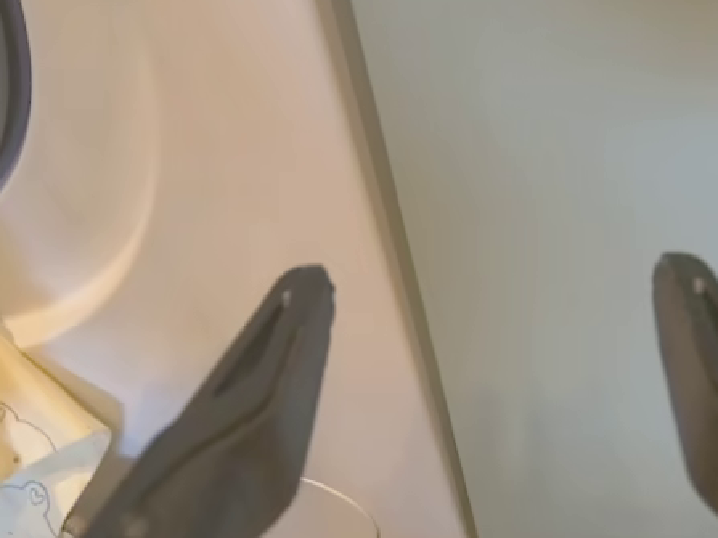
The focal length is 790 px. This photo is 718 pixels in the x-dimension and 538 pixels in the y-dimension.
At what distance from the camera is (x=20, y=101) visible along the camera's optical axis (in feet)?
1.193

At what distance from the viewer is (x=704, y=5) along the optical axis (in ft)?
0.730

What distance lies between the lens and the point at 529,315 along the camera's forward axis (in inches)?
13.36

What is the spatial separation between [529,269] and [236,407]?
25.0 centimetres

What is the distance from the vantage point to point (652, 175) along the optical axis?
271mm

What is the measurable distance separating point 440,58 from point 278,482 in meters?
0.203

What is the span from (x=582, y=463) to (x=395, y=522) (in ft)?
0.458

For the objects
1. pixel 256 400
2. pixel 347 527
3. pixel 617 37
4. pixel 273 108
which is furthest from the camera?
pixel 347 527

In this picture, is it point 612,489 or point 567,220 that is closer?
point 567,220

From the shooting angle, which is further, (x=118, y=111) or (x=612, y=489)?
(x=612, y=489)

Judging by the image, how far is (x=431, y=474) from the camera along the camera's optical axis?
1.480 feet

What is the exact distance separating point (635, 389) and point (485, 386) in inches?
2.78

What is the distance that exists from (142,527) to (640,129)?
9.07 inches

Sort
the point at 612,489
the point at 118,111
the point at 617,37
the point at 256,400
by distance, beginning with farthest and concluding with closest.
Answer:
the point at 612,489, the point at 118,111, the point at 617,37, the point at 256,400

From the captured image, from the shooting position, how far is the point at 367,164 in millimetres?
309

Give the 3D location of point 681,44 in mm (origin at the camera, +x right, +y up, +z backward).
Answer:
(102, 71, -234)

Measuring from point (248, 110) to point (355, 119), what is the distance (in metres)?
0.041

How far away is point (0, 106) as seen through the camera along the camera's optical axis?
1.194ft

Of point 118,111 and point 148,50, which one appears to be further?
point 118,111

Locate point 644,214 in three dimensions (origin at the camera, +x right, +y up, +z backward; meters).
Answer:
(0.107, 0.020, -0.285)

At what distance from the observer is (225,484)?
7.8 cm

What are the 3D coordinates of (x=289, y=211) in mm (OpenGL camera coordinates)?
(-28, 24, -334)

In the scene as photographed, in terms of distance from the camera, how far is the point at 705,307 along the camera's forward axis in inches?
3.52
